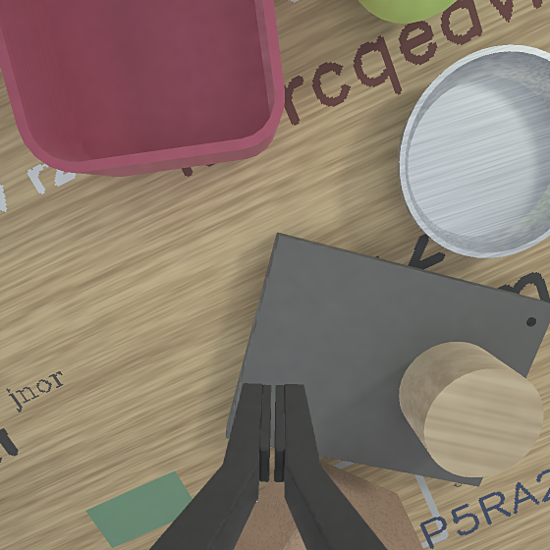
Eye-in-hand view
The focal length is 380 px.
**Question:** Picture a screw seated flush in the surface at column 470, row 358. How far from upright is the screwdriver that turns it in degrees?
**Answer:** 90

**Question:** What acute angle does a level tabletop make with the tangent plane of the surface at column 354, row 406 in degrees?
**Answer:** 0

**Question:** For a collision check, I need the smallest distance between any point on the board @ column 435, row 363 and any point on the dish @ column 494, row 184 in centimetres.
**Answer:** 1.1

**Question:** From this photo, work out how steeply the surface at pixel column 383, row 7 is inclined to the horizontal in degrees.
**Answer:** 89

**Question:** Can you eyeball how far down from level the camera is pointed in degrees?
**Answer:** 77

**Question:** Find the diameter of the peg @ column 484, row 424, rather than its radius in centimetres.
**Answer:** 4.6

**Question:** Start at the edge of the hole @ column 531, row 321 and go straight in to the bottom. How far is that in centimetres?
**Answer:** 0.3

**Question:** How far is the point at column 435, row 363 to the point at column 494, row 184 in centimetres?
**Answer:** 7.8

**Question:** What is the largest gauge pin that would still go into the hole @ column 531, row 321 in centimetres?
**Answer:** 0.4

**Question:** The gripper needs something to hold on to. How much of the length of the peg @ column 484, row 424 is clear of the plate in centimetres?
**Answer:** 2.5

